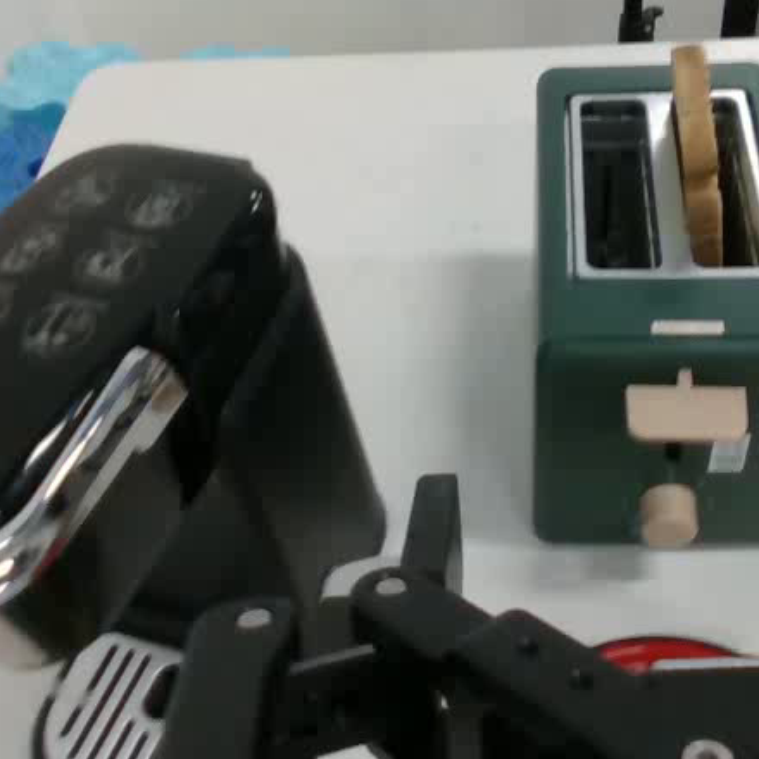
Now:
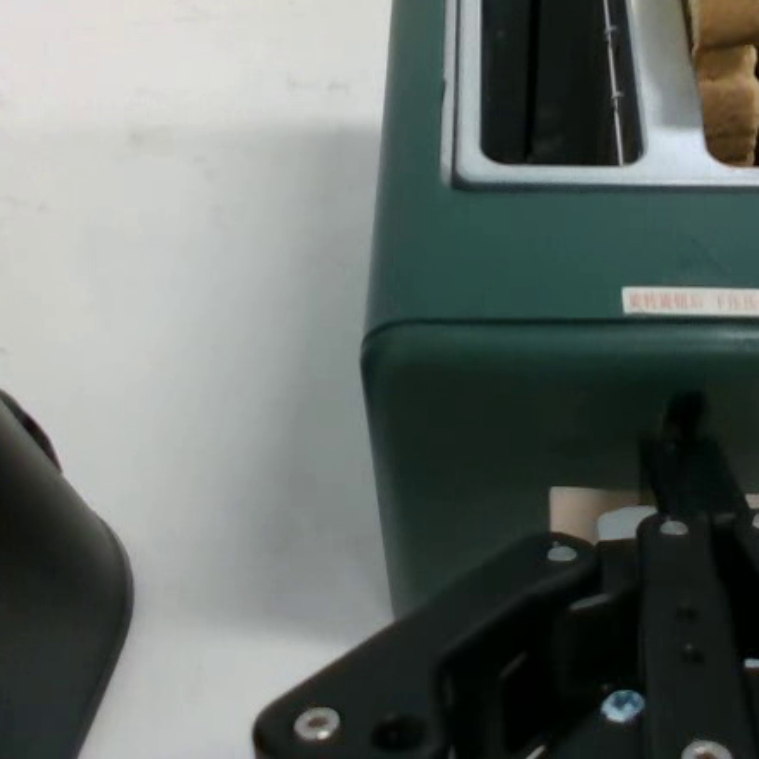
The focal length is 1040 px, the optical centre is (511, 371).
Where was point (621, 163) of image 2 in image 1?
[653, 267]
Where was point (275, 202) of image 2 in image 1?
[441, 300]
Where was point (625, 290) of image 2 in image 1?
[654, 322]
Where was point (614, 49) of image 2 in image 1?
[650, 211]
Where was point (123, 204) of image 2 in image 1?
[347, 303]
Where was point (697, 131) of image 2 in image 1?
[688, 251]
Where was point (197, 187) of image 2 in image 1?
[392, 291]
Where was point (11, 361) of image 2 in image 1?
hidden
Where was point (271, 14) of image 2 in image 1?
[429, 181]
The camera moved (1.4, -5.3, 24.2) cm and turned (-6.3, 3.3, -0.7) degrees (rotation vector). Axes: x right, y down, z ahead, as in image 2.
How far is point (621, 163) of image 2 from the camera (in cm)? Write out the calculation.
In image 1: (653, 267)
Lens distortion: small
With the camera's turn undone = (653, 267) rotated by (6.3, -3.3, 0.7) degrees = (596, 152)
Parallax in x = 596 - 621 = -25 px
Pixels from centre = 596 - 511 = 85 px
Depth = (focal length * move right - pixels from centre * move ahead) / parallax = (1040 * 1.4 - 85 * 24.2) / (-25) = (1456 - 2057) / (-25) = -601 / (-25) = 24.0 cm
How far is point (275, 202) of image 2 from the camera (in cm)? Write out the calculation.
In image 1: (441, 300)
Lens distortion: small
With the camera's turn undone = (441, 300) rotated by (6.3, -3.3, 0.7) degrees = (381, 182)
Parallax in x = 381 - 275 = 106 px
Pixels from centre = 381 - 511 = -130 px
Depth = (focal length * move right - pixels from centre * move ahead) / parallax = (1040 * 1.4 - (-130) * 24.2) / 106 = (1456 - (-3146)) / 106 = 4602 / 106 = 43.4 cm
